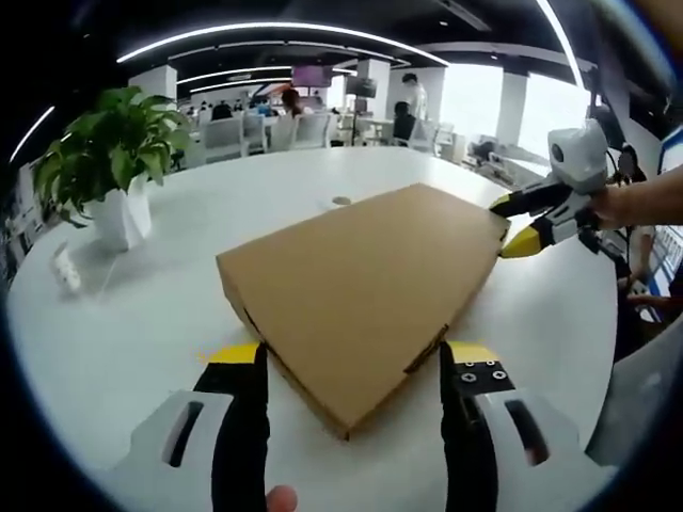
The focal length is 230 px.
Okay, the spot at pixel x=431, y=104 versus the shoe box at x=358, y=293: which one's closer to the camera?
shoe box at x=358, y=293

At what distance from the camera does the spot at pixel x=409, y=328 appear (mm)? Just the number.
115

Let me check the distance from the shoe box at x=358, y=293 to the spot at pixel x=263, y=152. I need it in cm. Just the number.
304.8

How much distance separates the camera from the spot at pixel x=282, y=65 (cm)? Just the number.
469.3

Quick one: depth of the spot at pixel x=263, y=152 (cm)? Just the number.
264.1

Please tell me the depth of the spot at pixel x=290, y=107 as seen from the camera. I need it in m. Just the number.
1.807

